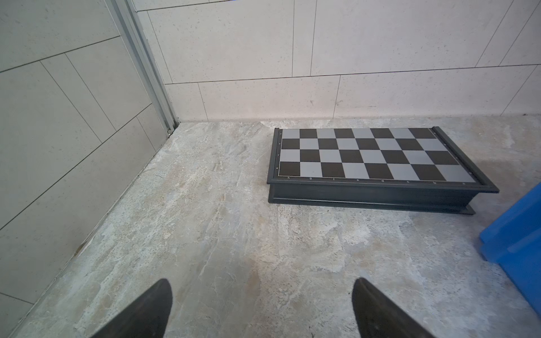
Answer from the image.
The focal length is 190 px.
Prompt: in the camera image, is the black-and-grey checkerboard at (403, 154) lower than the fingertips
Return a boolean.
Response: False.

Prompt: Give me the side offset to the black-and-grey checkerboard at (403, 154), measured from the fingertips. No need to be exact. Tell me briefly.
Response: About 18 centimetres to the right, I think.

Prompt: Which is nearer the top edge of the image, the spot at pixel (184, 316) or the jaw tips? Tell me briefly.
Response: The jaw tips are closer to the top edge than the spot at pixel (184, 316).

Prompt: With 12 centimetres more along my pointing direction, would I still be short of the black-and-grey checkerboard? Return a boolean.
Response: true

